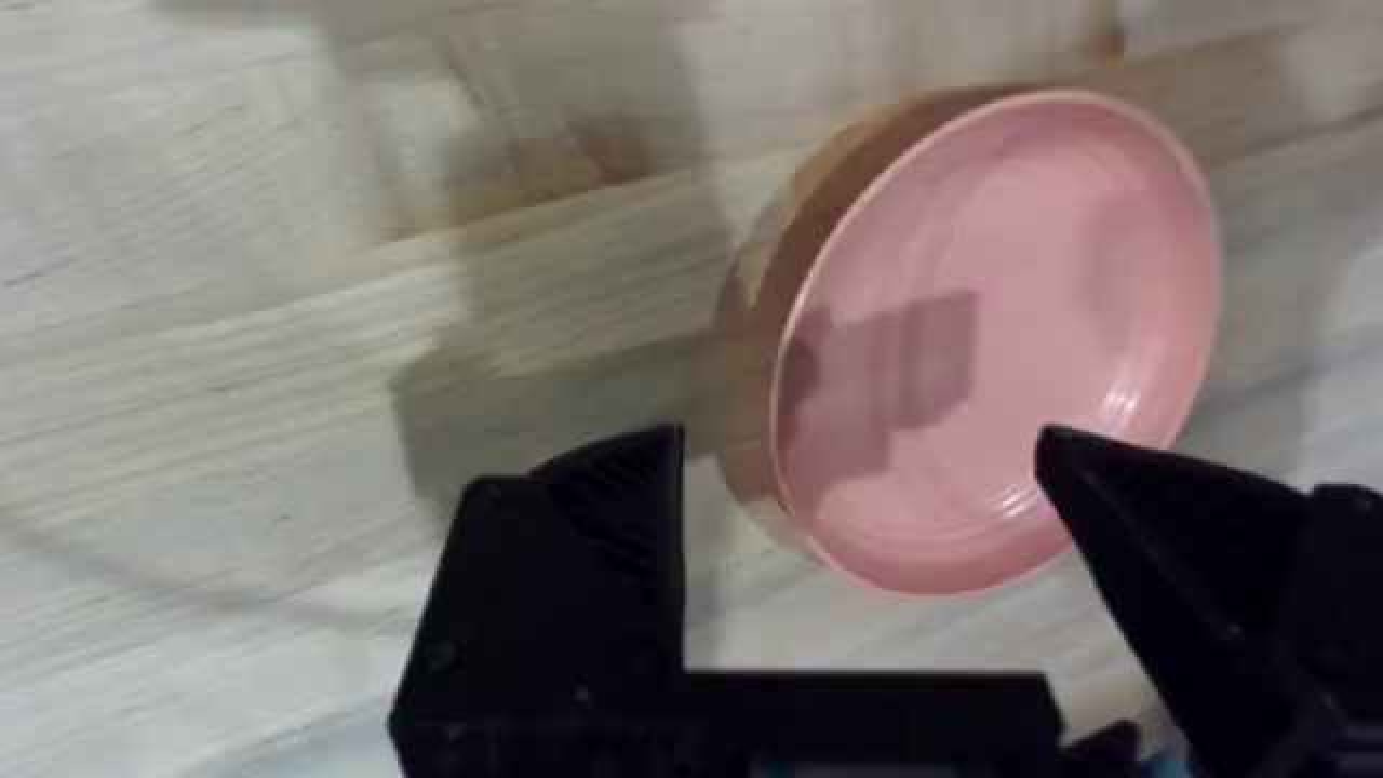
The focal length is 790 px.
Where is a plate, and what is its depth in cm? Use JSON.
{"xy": [999, 325], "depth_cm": 28.2}
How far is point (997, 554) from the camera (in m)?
0.306
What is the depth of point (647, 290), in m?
0.234
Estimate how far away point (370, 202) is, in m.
0.201
